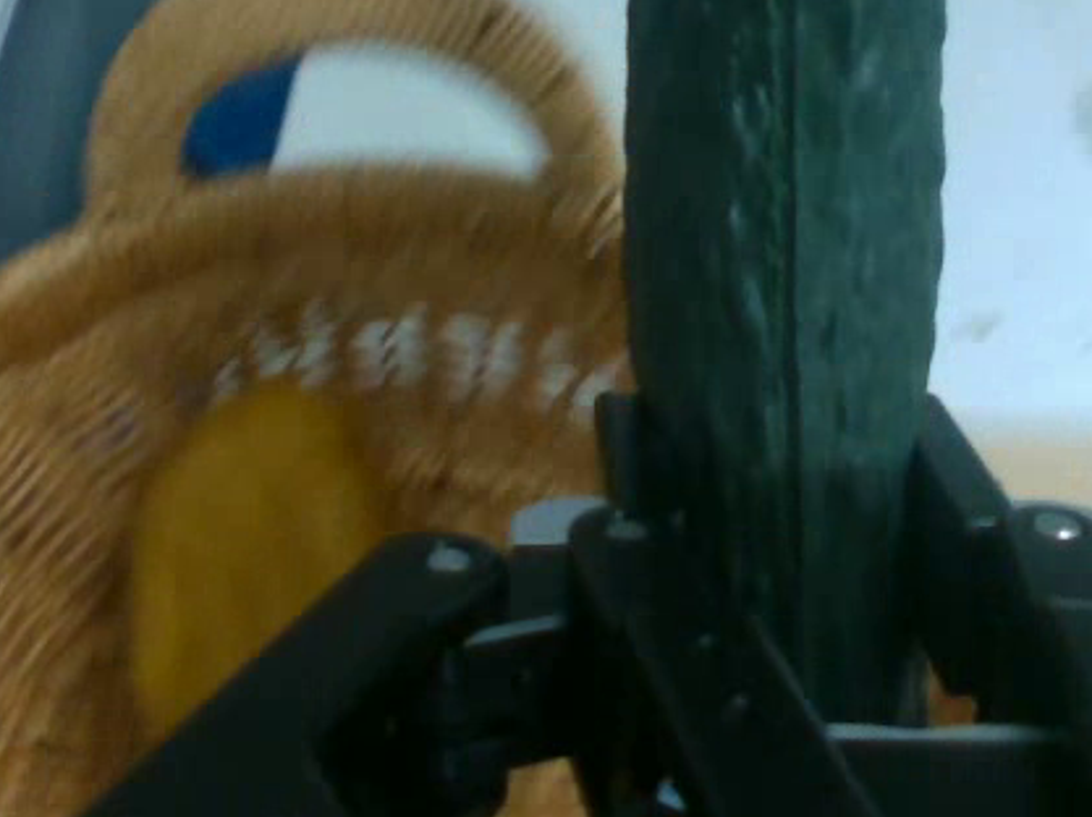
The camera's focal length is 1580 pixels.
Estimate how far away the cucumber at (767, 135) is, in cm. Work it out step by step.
Real size ≈ 2.9 cm
Edge pixels: (626, 129), (942, 143)
Size in pixels = √((942 - 626)² + (143 - 129)²) = 316 px
Distance from the camera = focal length · real size / size in pixels = 1580 · 2.9 / 316 = 14.5 cm
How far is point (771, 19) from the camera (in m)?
0.14
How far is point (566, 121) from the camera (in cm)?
33.8
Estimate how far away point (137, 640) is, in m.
0.32
